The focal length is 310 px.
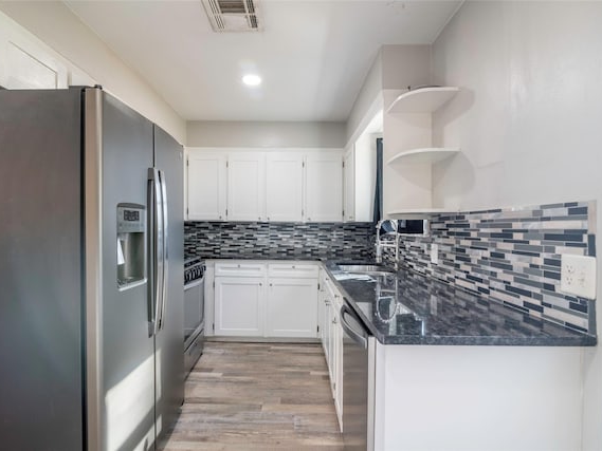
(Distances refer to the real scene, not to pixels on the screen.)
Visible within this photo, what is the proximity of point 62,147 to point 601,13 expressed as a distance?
1833mm

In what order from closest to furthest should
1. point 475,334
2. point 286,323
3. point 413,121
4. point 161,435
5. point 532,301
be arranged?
1. point 475,334
2. point 532,301
3. point 161,435
4. point 413,121
5. point 286,323

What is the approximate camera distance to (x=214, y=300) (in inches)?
132

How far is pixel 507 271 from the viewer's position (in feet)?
4.42

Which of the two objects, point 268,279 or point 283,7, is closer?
point 283,7

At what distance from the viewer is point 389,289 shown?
5.77ft

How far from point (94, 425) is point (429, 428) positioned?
4.06 ft

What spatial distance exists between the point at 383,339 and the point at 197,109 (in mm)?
3143

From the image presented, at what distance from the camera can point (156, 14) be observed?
1775 millimetres

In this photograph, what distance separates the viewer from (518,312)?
125 cm

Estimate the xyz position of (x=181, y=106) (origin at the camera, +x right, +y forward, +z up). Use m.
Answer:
(-1.25, 3.22, 1.25)

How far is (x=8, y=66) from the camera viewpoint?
135 centimetres

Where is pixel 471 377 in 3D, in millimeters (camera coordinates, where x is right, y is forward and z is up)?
(551, 1028, -494)

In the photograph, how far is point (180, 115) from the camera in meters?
3.49

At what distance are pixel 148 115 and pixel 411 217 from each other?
2.33 metres

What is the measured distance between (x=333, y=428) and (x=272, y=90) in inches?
106

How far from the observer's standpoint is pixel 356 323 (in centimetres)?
135

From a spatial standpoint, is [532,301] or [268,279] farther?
[268,279]

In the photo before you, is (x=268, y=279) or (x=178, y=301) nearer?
(x=178, y=301)

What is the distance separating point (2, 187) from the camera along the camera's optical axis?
1.17 metres

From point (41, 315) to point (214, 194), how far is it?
2538 mm

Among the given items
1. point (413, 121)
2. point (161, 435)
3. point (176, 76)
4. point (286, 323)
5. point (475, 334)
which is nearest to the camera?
point (475, 334)

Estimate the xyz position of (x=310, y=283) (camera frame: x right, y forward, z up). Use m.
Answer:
(0.10, 3.36, -0.62)
